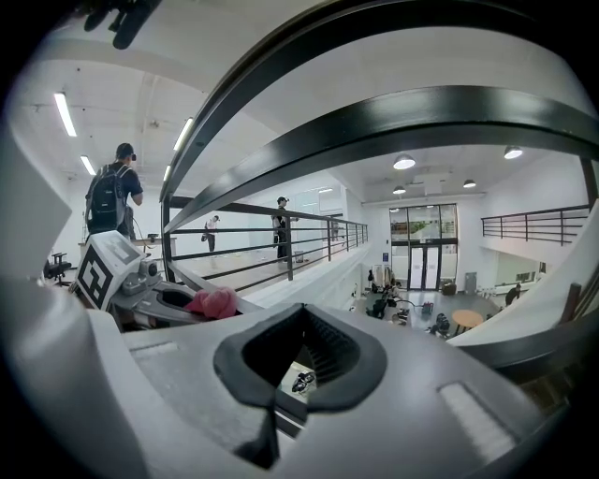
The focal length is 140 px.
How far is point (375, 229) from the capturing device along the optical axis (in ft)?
21.394

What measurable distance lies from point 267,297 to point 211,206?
1.222 metres

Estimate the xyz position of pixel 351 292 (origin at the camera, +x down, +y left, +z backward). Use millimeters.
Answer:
(1686, -1401, -3932)

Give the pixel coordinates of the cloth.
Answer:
[213, 302]

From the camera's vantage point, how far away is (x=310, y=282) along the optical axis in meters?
1.632

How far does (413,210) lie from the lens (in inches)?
226.04

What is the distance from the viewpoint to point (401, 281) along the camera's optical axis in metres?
6.070

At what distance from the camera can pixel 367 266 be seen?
22.048 ft

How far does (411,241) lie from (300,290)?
22.316ft

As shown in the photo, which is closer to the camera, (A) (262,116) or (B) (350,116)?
(B) (350,116)

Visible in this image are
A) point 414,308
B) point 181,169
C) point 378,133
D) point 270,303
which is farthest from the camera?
point 414,308

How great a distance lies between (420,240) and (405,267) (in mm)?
1456

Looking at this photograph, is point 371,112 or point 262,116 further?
point 262,116

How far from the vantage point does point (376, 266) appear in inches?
252.44

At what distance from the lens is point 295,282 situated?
65.64 inches

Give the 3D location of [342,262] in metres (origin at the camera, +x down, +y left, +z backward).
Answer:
(0.499, -0.706, -2.569)

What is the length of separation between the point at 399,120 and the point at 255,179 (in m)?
0.176

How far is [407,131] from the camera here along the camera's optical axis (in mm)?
115
